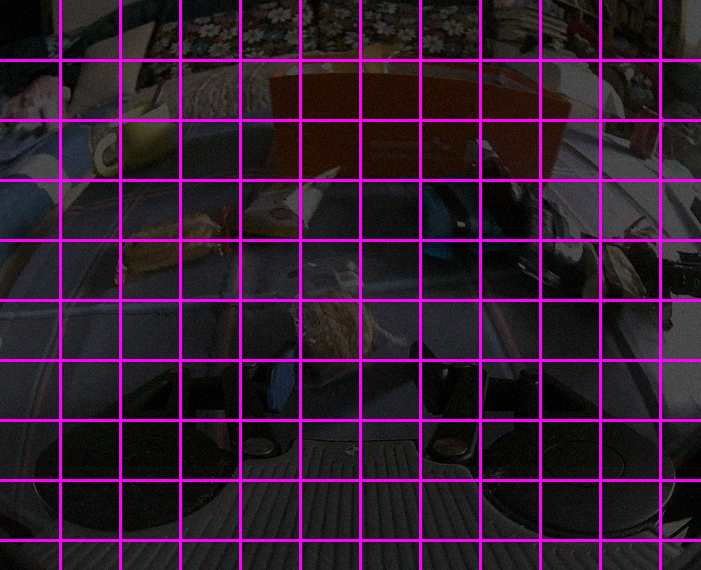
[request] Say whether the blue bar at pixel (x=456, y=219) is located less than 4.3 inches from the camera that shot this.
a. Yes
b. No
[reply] b
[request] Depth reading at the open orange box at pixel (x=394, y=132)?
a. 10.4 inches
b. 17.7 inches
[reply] a
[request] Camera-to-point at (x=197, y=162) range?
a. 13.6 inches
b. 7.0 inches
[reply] a
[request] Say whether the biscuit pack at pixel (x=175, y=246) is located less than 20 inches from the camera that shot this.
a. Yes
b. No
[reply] a
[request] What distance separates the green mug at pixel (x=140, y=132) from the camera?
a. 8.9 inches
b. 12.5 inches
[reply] b
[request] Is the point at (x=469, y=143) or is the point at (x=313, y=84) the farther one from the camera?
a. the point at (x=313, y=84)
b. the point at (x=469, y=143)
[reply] b
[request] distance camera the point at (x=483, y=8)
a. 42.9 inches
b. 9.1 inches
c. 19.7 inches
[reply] a
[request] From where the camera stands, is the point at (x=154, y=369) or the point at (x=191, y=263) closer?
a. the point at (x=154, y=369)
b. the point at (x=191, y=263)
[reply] a
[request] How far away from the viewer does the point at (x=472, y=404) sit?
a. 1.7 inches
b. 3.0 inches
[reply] b
